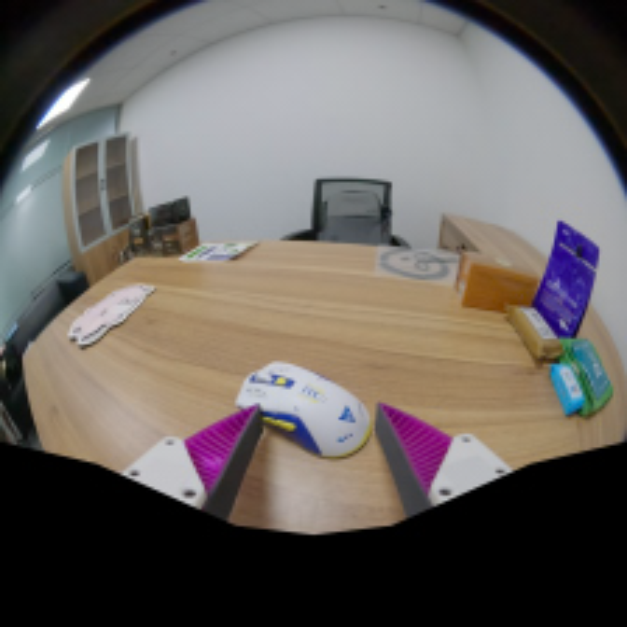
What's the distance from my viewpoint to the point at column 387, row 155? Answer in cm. 126.8 centimeters
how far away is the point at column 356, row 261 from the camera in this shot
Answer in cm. 50.6 centimeters
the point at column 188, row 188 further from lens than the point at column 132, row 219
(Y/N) Y
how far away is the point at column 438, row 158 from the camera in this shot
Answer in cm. 116.5 centimeters
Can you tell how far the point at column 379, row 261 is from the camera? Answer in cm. 50.5 centimeters
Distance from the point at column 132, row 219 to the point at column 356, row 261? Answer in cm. 77.0 centimeters
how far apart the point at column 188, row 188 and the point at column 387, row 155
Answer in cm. 166.7 centimeters
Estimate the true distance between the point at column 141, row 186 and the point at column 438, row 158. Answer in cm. 279.2 centimeters
